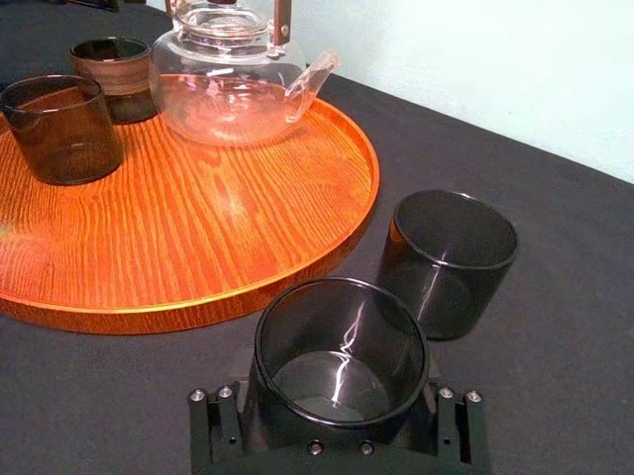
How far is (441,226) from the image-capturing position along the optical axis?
24.1cm

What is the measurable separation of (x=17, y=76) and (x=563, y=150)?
61.1cm

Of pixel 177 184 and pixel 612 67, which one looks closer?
pixel 177 184

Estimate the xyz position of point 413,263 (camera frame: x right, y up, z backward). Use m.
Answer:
(0.047, -0.010, -0.194)

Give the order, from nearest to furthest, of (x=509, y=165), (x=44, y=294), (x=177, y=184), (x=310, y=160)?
(x=44, y=294), (x=177, y=184), (x=310, y=160), (x=509, y=165)

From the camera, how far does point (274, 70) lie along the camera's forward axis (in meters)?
0.32

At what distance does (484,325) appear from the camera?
22.8 centimetres

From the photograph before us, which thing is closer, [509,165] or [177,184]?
[177,184]

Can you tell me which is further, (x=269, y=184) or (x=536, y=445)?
(x=269, y=184)

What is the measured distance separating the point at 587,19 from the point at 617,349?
0.965ft

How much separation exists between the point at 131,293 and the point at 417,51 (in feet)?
1.33

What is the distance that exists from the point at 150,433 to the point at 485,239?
0.20 meters

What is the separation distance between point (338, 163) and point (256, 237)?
0.12 metres

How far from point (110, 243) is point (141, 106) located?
0.18m

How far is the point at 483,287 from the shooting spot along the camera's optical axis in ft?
0.64

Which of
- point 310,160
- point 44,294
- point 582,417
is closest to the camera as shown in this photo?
point 582,417

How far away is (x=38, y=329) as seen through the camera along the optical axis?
0.671 ft

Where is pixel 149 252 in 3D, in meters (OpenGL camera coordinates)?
(-0.108, -0.006, -0.247)

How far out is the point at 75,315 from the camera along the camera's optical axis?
193 millimetres

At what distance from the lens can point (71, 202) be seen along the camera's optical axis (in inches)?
10.98

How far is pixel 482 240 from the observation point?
8.94 inches

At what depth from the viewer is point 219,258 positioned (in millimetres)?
248

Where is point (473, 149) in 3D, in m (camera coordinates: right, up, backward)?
(0.155, 0.095, -0.392)
